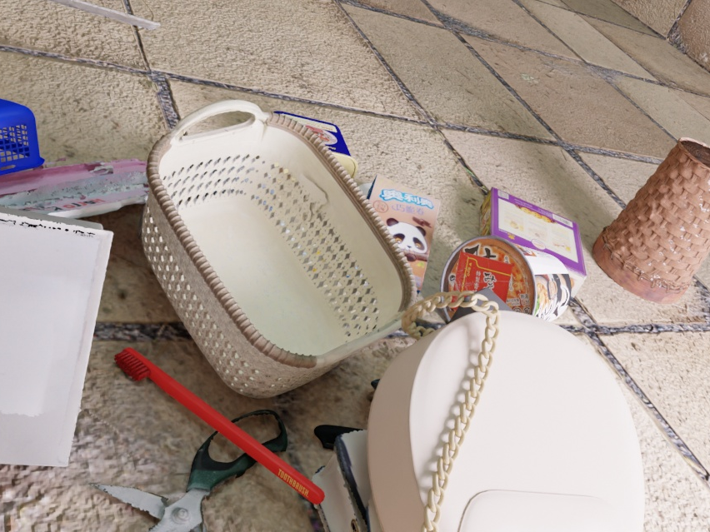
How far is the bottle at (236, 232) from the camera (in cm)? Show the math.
Endpoints: (160, 234), (326, 217)
Physical size ≈ 17.2 cm
Size in the image = √((326 - 160)² + (234 - 217)²) = 167 px
Focal length ≈ 760 px
Distance from the camera = focal length × physical size / size in the image = 760 × 17.2 / 167 = 78.3 cm
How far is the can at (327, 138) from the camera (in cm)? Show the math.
Endpoints: (275, 110), (355, 177)
Physical size ≈ 13.5 cm
Size in the image = √((355 - 275)² + (177 - 110)²) = 104 px
Distance from the camera = focal length × physical size / size in the image = 760 × 13.5 / 104 = 98.7 cm
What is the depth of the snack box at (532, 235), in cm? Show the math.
Endpoints: (483, 201), (586, 270)
Physical size ≈ 17.3 cm
Size in the image = √((586 - 483)² + (270 - 201)²) = 124 px
Distance from the camera = focal length × physical size / size in the image = 760 × 17.3 / 124 = 106.0 cm
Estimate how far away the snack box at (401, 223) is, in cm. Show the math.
Endpoints: (360, 183), (421, 290)
Physical size ≈ 14.4 cm
Size in the image = √((421 - 360)² + (290 - 183)²) = 123 px
Distance from the camera = focal length × physical size / size in the image = 760 × 14.4 / 123 = 89.0 cm
